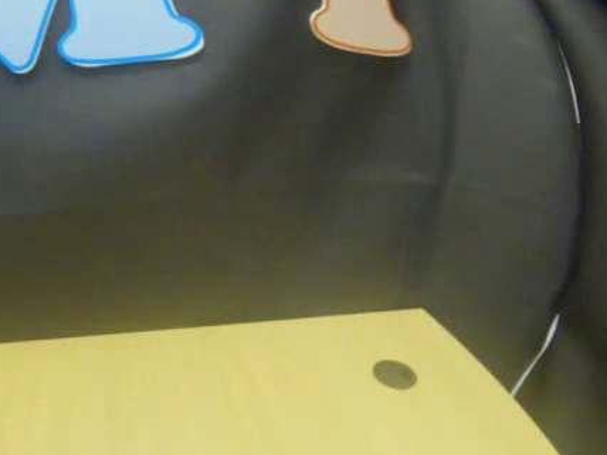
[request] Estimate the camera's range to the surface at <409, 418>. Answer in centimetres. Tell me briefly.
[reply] Estimated at 43.5 cm.
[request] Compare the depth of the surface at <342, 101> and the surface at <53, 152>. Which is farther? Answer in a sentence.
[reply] The surface at <342, 101> is more distant.
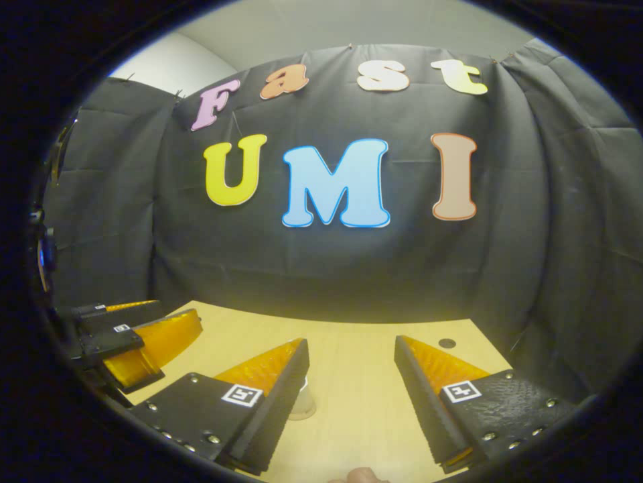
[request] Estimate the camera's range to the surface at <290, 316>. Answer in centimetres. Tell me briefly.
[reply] Estimated at 74.2 cm.
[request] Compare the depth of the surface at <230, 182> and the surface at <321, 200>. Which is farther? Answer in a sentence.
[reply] The surface at <230, 182> is more distant.
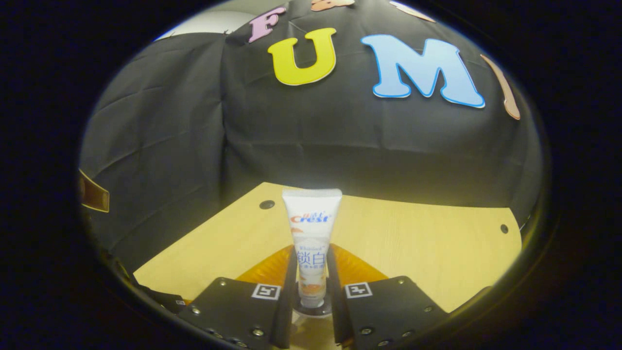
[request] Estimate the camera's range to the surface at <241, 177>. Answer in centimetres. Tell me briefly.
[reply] Estimated at 85.7 cm.
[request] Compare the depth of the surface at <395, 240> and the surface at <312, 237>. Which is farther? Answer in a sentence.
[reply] The surface at <395, 240> is more distant.
